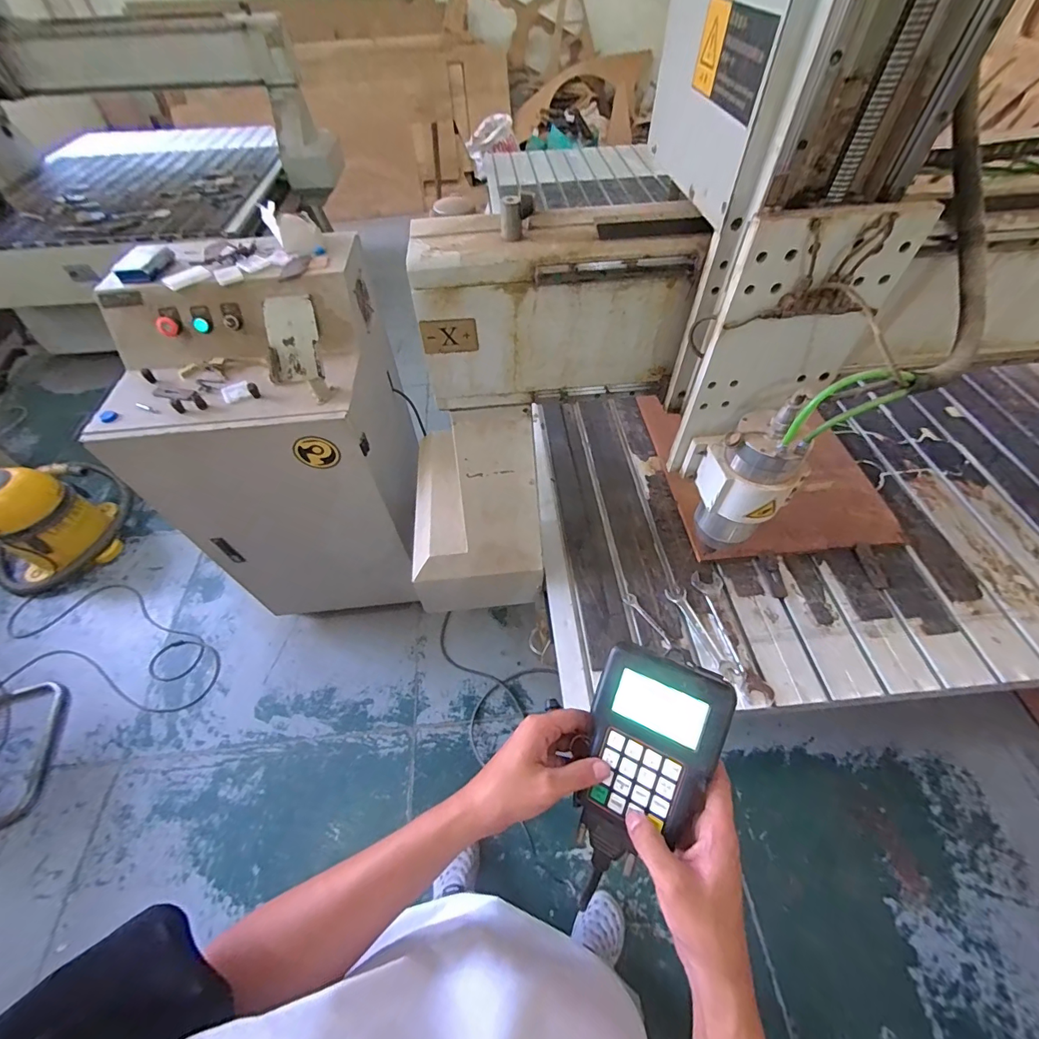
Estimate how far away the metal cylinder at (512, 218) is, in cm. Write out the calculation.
Edge pixels: (510, 195), (512, 242)
Physical span parallel to the image plane: about 6.2 cm
Apparent span = sqrt((512 - 510)^2 + (242 - 195)^2) = 47 px
Focal length: about 440 px
Distance from the camera = focal length * physical span / apparent span = 440 * 6.2 / 47 = 58.0 cm
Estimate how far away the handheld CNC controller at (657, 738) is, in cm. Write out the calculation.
Edge pixels: (679, 661), (613, 860)
Physical span parallel to the image plane: about 18.1 cm
Apparent span = sqrt((679 - 613)^2 + (860 - 661)^2) = 210 px
Distance from the camera = focal length * physical span / apparent span = 440 * 18.1 / 210 = 37.9 cm
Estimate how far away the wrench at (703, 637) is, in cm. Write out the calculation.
Edge pixels: (665, 591), (741, 688)
Physical span parallel to the image plane: about 22.8 cm
Apparent span = sqrt((741 - 665)^2 + (688 - 591)^2) = 123 px
Distance from the camera = focal length * physical span / apparent span = 440 * 22.8 / 123 = 81.6 cm
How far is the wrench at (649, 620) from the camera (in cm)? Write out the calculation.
Edge pixels: (624, 594), (671, 649)
Physical span parallel to the image plane: about 13.7 cm
Apparent span = sqrt((671 - 624)^2 + (649 - 594)^2) = 72 px
Distance from the camera = focal length * physical span / apparent span = 440 * 13.7 / 72 = 83.7 cm
